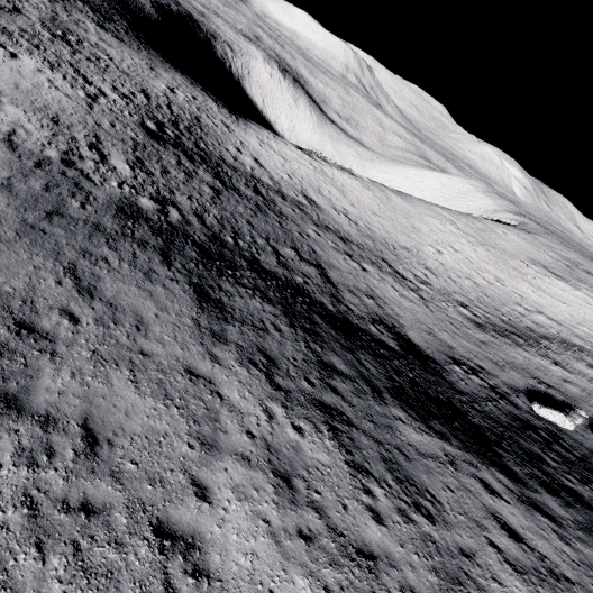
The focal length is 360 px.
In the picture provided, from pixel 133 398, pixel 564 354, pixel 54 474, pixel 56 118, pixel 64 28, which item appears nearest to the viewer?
pixel 54 474

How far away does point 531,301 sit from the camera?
112ft

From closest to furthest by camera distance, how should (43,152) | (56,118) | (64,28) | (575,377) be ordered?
(43,152) < (56,118) < (575,377) < (64,28)

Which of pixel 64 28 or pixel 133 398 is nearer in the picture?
pixel 133 398

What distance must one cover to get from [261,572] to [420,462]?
19.9ft

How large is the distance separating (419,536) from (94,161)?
19959 millimetres

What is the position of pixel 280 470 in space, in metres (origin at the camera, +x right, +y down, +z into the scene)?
(-0.40, 4.09, 8.22)

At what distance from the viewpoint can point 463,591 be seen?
7.47 m

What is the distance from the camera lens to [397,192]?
48.4m

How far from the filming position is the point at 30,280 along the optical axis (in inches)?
374

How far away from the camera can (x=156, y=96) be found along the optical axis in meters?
31.8

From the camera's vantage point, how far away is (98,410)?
7420mm

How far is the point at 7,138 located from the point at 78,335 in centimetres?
1191

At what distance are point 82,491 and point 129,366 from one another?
3.23 metres

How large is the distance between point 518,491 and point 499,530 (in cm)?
228

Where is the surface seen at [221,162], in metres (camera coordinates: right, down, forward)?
(-5.97, -10.53, 28.78)

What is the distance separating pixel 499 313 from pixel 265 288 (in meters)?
22.1

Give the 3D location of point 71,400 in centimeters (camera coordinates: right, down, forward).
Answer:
(-482, 223, 733)

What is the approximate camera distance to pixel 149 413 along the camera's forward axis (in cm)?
793

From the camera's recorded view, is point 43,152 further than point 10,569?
Yes

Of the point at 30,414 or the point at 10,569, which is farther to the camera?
the point at 30,414

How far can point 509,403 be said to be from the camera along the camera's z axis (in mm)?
16515

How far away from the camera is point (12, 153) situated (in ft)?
47.0
